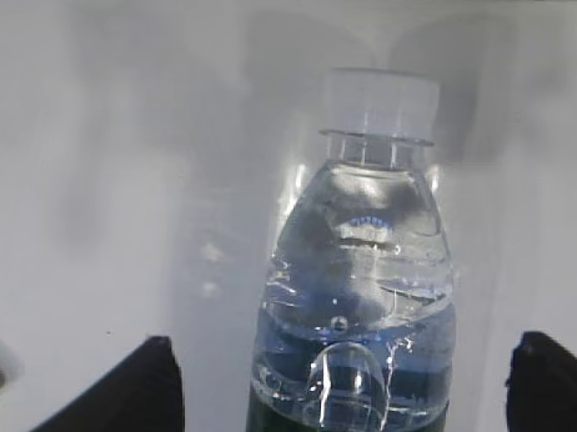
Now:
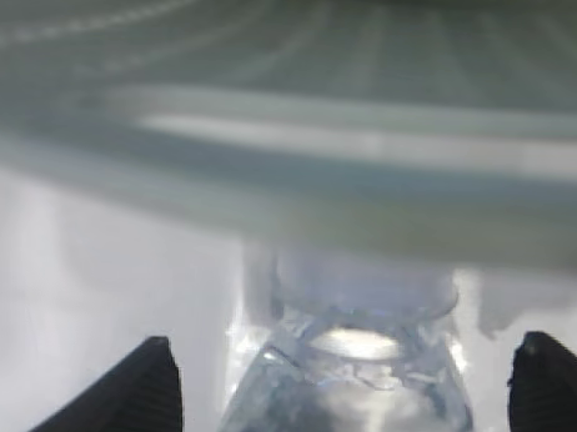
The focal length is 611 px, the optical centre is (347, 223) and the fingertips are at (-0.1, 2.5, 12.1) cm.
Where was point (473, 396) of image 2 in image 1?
[444, 221]
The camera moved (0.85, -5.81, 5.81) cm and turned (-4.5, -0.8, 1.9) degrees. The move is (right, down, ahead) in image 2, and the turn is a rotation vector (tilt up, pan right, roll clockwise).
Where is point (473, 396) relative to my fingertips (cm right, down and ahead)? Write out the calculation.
In image 1: (444, 221)
Lens distortion: small
Without the rotation = (444, 221) rotated by (4.5, 0.8, -1.9) degrees = (452, 169)
Shift in y = 169 - 396 = -227 px
Pixels from centre = 169 - 223 = -54 px
Depth = (focal length * move down - pixels from centre * move ahead) / shift = (611 * (-5.81) - (-54) * 5.81) / (-227) = (-3549.91 - (-313.74)) / (-227) = -3236.17 / (-227) = 14.3 cm
Right of the camera = (x - centre x) * depth / focal length = (473 - 347) * 14.3 / 611 = 2.9 cm
Down from the camera = (y - centre y) * depth / focal length = (396 - 223) * 14.3 / 611 = 4.0 cm
From the fingertips = (right, down, depth) - fingertips = (2.9, 4.0, 14.3) - (-0.1, 2.5, 12.1) = (3.0, 1.5, 2.2) cm
Would closing now pinch that exact spot? no
